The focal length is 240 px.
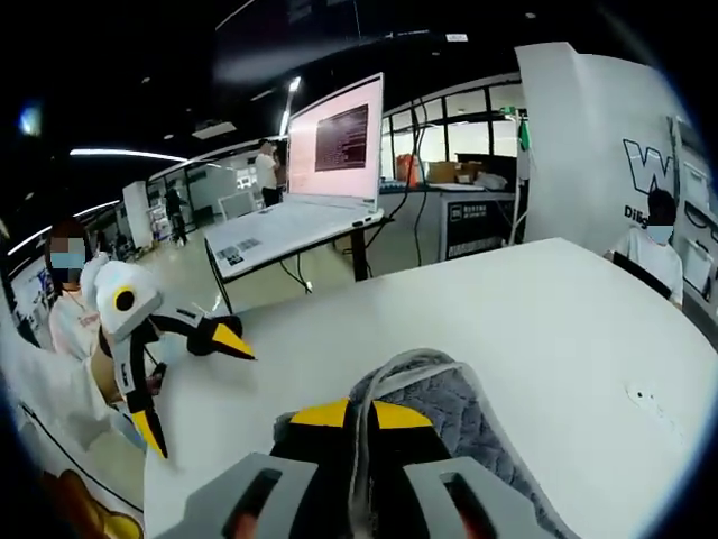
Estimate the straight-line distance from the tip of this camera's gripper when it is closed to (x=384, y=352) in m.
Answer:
0.164

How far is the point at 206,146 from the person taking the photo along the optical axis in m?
4.117

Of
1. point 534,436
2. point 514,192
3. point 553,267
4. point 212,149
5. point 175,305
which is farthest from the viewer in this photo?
point 212,149

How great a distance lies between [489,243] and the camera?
2.074 meters

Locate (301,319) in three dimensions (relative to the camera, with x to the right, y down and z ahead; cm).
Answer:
(-9.5, 5.0, 36.4)

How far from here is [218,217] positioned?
4.935m

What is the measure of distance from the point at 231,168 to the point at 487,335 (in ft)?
20.477

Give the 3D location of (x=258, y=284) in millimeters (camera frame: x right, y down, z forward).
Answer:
(-1034, -30, 2222)

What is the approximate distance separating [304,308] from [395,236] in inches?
61.32

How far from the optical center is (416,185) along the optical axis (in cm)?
191.2

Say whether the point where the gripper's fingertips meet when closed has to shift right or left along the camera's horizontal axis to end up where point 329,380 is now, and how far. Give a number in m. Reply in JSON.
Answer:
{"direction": "left", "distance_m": 0.048}

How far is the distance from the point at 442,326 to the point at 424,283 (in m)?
0.129

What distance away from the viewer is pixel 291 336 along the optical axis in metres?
0.329

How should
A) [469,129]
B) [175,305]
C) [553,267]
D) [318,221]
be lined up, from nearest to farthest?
[175,305], [318,221], [553,267], [469,129]

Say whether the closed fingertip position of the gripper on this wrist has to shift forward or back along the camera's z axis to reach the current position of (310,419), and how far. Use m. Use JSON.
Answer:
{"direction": "back", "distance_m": 0.043}

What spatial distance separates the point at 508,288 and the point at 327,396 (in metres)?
0.374

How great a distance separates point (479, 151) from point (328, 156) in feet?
11.760

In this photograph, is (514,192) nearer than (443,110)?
Yes

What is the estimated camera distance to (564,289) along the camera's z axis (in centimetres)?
36.3

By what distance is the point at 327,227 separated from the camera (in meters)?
0.335

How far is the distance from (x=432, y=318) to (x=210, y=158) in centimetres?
644.0

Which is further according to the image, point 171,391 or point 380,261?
point 380,261

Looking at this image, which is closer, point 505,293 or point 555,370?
point 555,370

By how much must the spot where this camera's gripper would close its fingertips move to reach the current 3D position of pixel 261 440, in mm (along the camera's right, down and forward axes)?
(-110, 96, 55)

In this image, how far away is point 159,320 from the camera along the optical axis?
0.615 feet

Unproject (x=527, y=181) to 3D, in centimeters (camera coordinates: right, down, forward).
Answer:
(160.0, -102.3, 168.5)

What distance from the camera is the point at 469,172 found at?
225.0 centimetres
